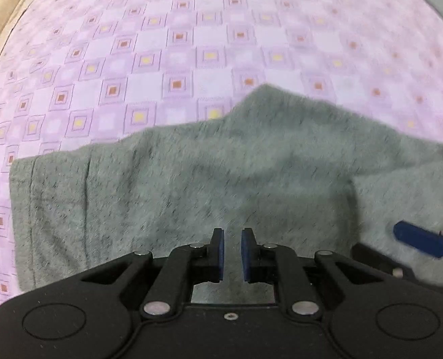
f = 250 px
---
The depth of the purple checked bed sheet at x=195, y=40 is 27.2 cm.
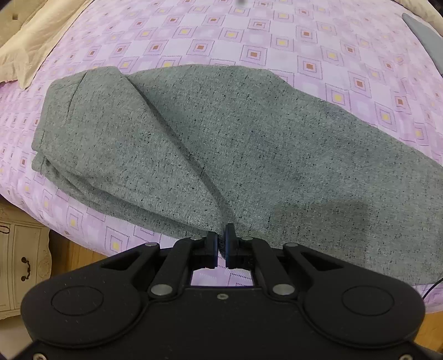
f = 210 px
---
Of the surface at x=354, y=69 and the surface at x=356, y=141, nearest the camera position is the surface at x=356, y=141.
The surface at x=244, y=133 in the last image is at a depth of 19.1 cm.
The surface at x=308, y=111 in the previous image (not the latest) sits 22.3 cm from the camera.
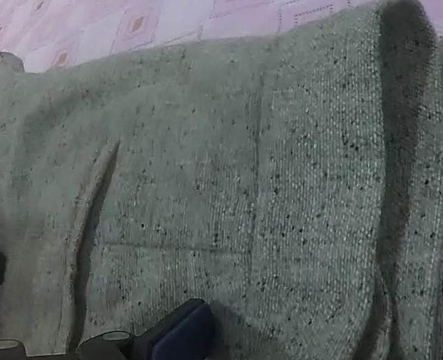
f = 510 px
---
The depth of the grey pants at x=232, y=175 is 15.9 cm.
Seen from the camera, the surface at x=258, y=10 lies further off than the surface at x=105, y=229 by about 4.5 cm.
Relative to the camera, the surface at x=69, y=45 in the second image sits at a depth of 32.8 cm.
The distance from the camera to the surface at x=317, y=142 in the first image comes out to 21.5 cm.
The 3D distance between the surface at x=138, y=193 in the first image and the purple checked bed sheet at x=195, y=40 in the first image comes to 19.4 cm.
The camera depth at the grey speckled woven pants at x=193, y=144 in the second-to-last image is 19.6 cm.
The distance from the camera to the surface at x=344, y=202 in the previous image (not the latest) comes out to 17.4 cm.
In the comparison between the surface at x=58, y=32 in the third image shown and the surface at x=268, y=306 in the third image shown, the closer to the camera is the surface at x=268, y=306 in the third image shown.
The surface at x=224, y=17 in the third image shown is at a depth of 24.8 cm.
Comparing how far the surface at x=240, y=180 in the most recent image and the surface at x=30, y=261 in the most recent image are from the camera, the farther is the surface at x=30, y=261 in the most recent image.
